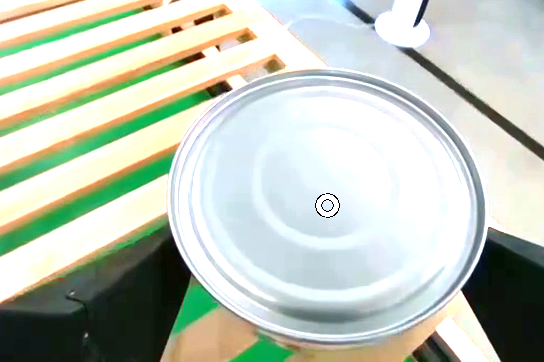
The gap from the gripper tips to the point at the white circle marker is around 2.3 cm.
